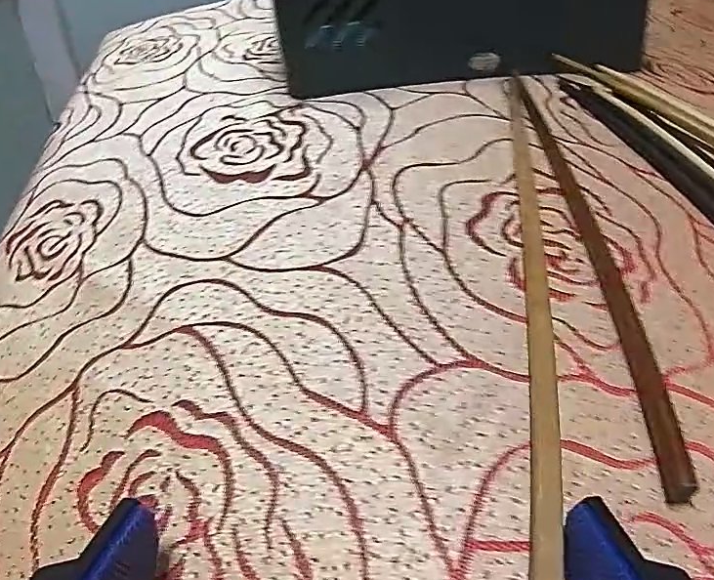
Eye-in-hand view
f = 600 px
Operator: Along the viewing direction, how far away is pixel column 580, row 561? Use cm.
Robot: 10.2 cm
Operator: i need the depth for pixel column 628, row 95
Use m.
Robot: 0.280 m
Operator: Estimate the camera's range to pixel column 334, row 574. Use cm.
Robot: 11.5 cm
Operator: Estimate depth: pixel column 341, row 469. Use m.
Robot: 0.135 m
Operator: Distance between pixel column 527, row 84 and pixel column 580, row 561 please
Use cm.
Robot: 26.1 cm
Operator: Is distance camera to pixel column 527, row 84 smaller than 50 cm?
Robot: yes
